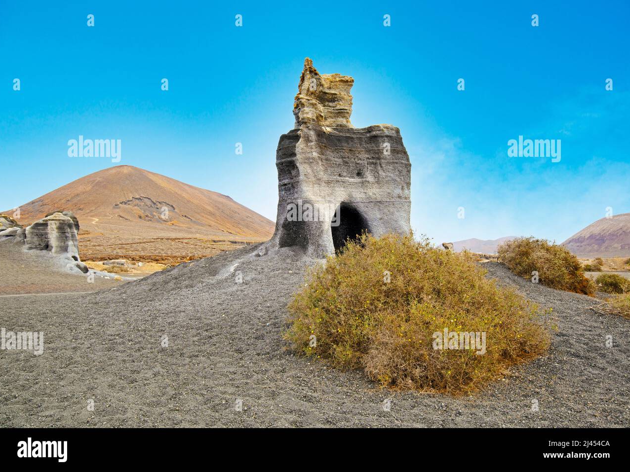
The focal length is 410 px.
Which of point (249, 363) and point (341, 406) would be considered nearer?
point (341, 406)

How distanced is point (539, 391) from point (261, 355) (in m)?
4.16

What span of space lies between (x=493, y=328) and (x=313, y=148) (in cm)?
929

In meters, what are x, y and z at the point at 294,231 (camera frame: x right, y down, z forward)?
(-0.69, -0.17, 13.90)

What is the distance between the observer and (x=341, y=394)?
535cm

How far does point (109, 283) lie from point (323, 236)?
1534 cm

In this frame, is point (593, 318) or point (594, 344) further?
point (593, 318)

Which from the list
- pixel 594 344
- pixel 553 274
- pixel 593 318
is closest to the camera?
pixel 594 344

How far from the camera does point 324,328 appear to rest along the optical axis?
6544 millimetres

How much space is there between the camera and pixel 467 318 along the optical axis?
5.84m

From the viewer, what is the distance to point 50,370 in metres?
6.93

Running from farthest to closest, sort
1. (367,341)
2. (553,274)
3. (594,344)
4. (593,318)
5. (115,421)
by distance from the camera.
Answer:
1. (553,274)
2. (593,318)
3. (594,344)
4. (367,341)
5. (115,421)

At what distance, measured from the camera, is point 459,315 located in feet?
19.4

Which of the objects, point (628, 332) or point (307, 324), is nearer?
point (307, 324)

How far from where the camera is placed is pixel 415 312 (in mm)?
5759

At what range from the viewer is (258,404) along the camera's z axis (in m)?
5.11

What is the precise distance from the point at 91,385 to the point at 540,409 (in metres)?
6.08

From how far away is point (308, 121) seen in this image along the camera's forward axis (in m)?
13.9

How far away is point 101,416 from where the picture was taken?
4917 millimetres

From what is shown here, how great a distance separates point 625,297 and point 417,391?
720 cm

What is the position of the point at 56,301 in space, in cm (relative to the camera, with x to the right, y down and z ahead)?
(-870, 219, 1380)

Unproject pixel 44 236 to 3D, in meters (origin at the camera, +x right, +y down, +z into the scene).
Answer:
(-16.75, 0.03, 25.46)

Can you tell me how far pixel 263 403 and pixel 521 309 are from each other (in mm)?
4853
